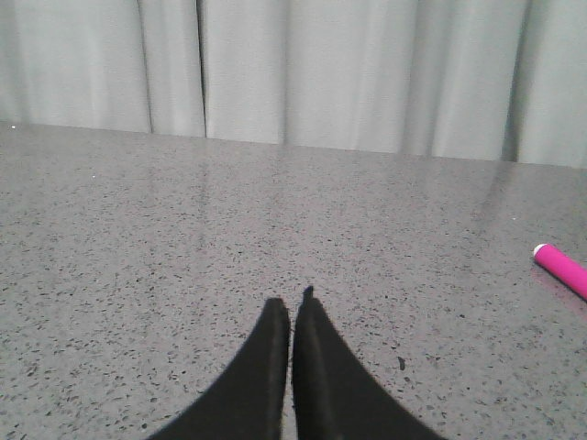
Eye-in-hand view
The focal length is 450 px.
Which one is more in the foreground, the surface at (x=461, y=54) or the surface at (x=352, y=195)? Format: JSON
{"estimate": "surface at (x=352, y=195)"}
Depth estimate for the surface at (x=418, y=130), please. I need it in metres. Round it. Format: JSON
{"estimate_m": 0.62}
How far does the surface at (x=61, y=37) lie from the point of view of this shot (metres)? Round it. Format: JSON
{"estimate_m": 0.58}
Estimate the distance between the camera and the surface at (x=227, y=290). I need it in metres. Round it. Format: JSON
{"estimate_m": 0.28}
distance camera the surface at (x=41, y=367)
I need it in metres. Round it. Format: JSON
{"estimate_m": 0.22}
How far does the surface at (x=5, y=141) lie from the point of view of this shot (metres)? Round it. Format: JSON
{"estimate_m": 0.54}
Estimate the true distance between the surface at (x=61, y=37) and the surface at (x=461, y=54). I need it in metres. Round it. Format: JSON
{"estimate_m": 0.50}
